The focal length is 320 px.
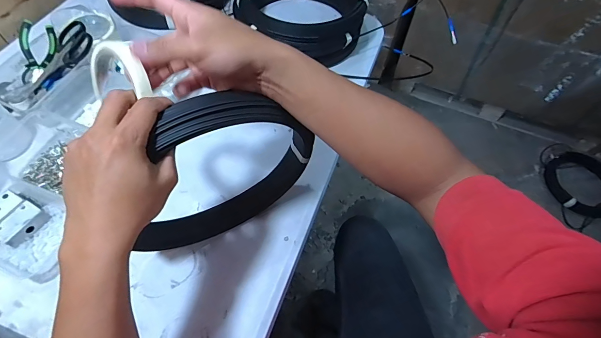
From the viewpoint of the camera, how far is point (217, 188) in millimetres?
572

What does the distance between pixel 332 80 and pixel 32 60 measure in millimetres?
611

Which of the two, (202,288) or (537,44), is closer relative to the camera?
(202,288)

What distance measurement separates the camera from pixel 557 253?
0.827 feet

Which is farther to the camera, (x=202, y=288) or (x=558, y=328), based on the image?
(x=202, y=288)

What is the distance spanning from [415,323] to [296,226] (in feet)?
1.033

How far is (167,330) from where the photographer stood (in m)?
0.452

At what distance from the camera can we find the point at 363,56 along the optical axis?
0.726 metres

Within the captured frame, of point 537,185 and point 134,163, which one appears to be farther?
point 537,185

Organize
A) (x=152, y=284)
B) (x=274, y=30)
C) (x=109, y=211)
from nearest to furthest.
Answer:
(x=109, y=211), (x=152, y=284), (x=274, y=30)

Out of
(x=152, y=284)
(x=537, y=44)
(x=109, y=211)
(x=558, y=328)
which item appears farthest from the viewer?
(x=537, y=44)

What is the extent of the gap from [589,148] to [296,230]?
1586 millimetres

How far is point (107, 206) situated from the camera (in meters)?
0.263

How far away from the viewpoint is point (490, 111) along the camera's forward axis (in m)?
1.511

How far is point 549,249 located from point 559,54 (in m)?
1.265

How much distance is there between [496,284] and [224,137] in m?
0.488

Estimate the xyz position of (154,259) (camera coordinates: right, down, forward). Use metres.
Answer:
(-0.228, 0.141, 0.504)

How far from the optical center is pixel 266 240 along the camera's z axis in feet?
1.701

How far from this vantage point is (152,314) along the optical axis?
460 millimetres

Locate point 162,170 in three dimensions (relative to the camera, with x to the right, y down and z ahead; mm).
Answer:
(-126, 1, 295)

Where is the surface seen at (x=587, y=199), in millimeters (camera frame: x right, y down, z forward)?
(1185, 125, 1326)

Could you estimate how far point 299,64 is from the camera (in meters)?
0.322

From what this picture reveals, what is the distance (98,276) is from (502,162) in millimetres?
1532
